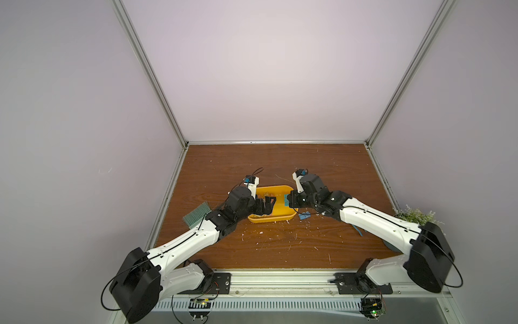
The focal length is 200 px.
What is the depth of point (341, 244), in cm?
84.6
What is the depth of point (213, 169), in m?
1.12
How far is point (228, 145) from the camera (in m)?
1.24
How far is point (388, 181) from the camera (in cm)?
110.9
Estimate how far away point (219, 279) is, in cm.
75.3
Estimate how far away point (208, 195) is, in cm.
100.7
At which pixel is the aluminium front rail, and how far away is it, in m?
(282, 283), 0.759 m
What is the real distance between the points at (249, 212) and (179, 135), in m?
0.77
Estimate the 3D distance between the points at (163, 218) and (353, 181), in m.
1.01
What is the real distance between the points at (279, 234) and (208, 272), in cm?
32.4
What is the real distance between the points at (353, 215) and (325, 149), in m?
0.72
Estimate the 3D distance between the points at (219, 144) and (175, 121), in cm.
28.4
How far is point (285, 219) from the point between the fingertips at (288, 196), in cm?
14.2
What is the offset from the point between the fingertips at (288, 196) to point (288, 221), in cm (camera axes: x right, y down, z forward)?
0.9, 13.1, 7.9
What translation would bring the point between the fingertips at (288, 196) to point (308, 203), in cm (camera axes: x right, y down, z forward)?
5.2, -0.5, -15.4
